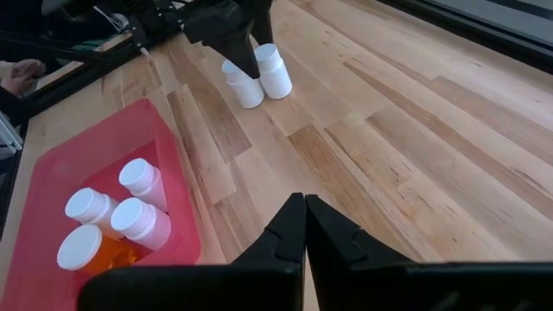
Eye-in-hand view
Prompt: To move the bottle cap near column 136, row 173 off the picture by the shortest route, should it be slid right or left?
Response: left

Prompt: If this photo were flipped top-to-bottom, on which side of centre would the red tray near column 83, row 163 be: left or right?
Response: left

